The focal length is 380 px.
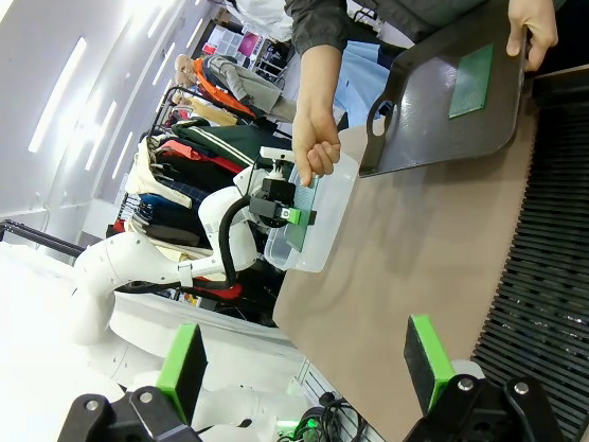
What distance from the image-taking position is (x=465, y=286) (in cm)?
49.6

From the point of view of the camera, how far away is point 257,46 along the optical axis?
5097 mm

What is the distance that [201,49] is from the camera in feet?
16.955

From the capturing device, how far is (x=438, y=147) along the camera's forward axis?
1.950 ft

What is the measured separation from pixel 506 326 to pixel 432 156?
32.0 cm

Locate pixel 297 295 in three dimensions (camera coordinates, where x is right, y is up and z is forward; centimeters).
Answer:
(0.7, -19.4, 99.4)

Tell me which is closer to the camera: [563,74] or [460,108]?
[563,74]

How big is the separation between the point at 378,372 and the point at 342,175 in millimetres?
468

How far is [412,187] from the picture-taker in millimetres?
695

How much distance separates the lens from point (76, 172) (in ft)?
12.578

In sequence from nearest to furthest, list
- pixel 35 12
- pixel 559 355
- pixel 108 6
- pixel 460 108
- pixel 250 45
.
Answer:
pixel 559 355, pixel 460 108, pixel 35 12, pixel 108 6, pixel 250 45

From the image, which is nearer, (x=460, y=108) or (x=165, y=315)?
(x=460, y=108)

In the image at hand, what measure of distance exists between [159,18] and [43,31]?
6.645 feet

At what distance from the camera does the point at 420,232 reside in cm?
63.2

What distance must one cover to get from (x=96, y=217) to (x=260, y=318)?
3.504 metres

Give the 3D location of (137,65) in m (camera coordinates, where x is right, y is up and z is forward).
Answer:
(-1.924, 1.896, 4.151)

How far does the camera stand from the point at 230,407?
34.65 inches

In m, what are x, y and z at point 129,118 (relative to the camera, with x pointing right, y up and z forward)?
(-2.293, 1.425, 4.875)

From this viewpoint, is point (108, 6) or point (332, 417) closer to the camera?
point (332, 417)

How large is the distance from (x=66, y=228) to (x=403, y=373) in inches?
179.32

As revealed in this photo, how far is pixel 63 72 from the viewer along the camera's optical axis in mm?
2796

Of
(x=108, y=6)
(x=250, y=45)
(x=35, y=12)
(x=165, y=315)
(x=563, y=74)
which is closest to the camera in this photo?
(x=563, y=74)

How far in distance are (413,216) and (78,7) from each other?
338.5cm
